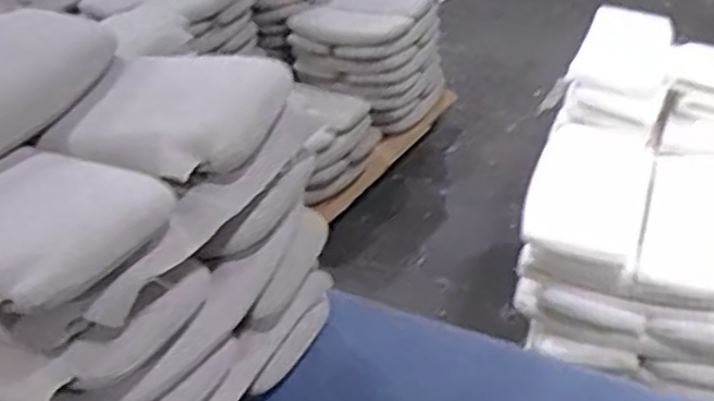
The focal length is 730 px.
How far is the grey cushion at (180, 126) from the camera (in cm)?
85.6
